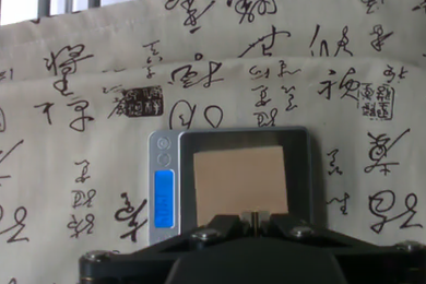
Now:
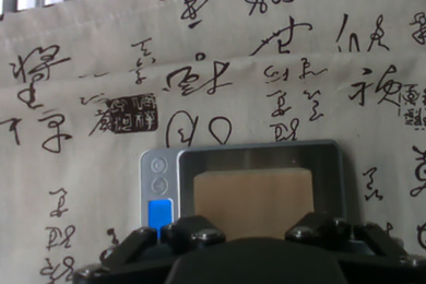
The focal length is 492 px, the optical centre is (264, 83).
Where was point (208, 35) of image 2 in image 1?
[205, 39]
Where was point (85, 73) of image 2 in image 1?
[107, 68]
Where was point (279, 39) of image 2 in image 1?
[263, 44]
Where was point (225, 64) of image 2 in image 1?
[218, 64]
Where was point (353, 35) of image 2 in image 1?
[323, 42]
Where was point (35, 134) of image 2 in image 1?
[64, 116]
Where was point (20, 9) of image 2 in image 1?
[52, 13]
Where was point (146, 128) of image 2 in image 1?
[154, 113]
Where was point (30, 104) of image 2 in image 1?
[63, 92]
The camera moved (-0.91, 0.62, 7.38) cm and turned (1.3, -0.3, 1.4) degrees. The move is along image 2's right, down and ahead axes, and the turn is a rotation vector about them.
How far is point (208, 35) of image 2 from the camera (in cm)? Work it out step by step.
Same point in image 1: (205, 39)
Lens distortion: small
With the camera's turn undone = (205, 39) rotated by (-1.3, 0.3, -1.4) degrees = (207, 52)
Disparity in y = 52 - 35 = 17 px
Pixels from centre = 52 - 83 = -31 px
Depth = (focal length * move down - pixels from centre * move ahead) / disparity = (492 * 0.62 - (-31) * 7.38) / 17 = (305.04 - (-228.78)) / 17 = 533.82 / 17 = 31.4 cm
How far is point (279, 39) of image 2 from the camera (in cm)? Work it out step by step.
Same point in image 1: (263, 44)
Lens distortion: small
With the camera's turn undone = (263, 44) rotated by (-1.3, 0.3, -1.4) degrees = (265, 55)
Disparity in y = 55 - 39 = 16 px
Pixels from centre = 55 - 83 = -28 px
Depth = (focal length * move down - pixels from centre * move ahead) / disparity = (492 * 0.62 - (-28) * 7.38) / 16 = (305.04 - (-206.64)) / 16 = 511.68 / 16 = 32.0 cm
